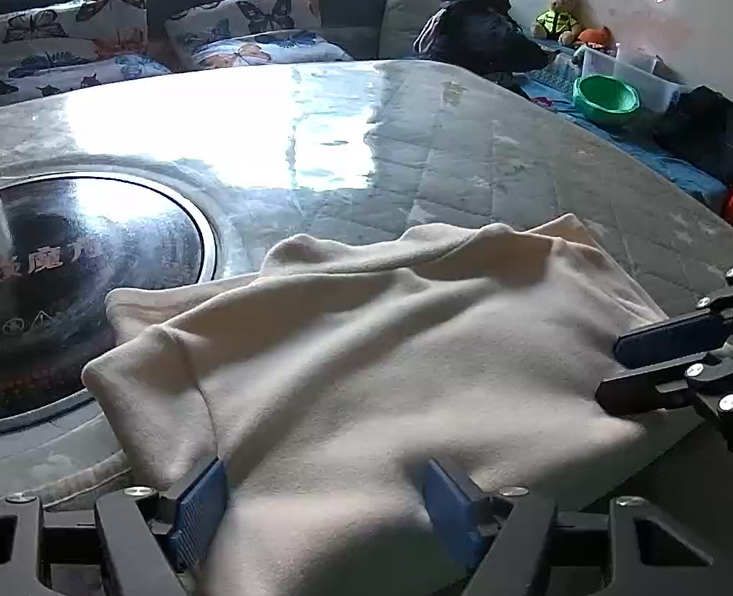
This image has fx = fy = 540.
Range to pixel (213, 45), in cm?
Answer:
~163.9 centimeters
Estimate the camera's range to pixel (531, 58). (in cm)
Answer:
~169.5 centimeters
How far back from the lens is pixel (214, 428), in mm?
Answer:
~167 millimeters
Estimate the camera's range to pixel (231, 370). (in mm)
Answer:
~194 millimeters
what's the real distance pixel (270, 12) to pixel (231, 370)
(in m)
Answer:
~1.947 meters
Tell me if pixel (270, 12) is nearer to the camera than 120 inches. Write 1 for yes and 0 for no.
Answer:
1
